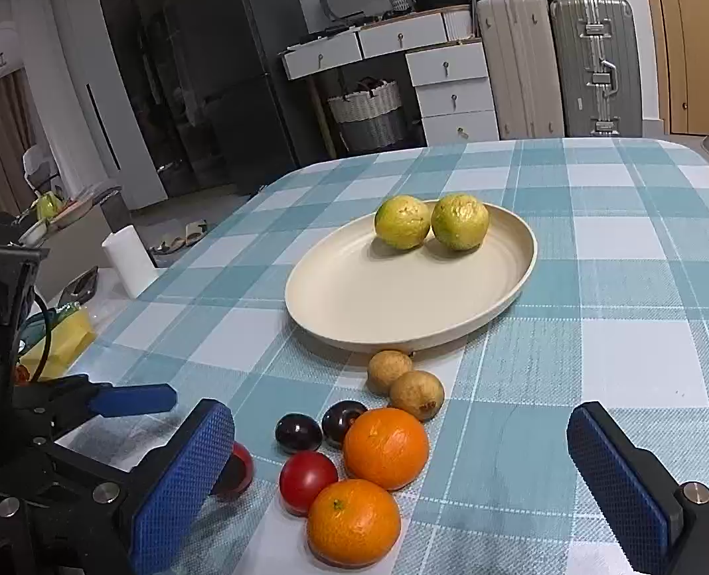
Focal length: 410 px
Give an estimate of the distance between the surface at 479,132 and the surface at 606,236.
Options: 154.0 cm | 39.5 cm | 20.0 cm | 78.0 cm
154.0 cm
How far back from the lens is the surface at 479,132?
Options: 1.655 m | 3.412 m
1.655 m
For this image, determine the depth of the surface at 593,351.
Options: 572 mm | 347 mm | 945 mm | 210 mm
210 mm
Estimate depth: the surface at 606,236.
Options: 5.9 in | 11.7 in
11.7 in
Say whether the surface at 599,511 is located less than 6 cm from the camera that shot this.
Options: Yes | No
No
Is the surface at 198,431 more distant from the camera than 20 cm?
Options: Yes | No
No
